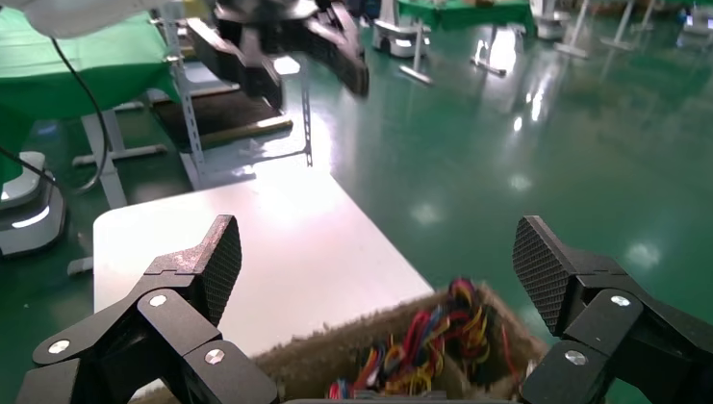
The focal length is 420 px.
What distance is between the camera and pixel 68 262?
6.141 feet

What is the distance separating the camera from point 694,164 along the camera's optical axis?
273.4cm

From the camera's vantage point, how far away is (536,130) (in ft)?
10.189

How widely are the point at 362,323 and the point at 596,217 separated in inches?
89.06

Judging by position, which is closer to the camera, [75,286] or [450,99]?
[75,286]

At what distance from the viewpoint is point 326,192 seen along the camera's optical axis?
1.089 m

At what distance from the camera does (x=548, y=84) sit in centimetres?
388.1

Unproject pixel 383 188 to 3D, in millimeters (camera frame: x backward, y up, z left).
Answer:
(-2487, 82, -158)

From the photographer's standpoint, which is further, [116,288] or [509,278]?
[509,278]

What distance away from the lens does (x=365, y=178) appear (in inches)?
101.02

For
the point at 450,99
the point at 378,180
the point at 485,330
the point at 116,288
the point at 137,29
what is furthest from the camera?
the point at 450,99

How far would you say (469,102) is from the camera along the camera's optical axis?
3.533 metres

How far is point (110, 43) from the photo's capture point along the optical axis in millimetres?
1509

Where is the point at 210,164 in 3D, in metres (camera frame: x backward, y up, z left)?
(-1.883, 0.167, 0.662)

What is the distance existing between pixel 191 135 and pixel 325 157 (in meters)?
1.182

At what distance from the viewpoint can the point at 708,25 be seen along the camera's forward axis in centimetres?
535.1

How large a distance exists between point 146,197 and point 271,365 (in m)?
2.281

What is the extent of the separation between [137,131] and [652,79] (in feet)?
14.904

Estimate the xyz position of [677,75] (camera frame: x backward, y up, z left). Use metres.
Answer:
(-4.066, 1.222, -3.101)

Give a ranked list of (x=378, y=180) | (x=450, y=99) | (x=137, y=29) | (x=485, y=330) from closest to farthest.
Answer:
(x=485, y=330) → (x=137, y=29) → (x=378, y=180) → (x=450, y=99)

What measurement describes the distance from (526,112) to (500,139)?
58.4 cm

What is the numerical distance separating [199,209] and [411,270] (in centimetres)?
54.0

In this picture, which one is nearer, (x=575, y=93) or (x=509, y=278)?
(x=509, y=278)
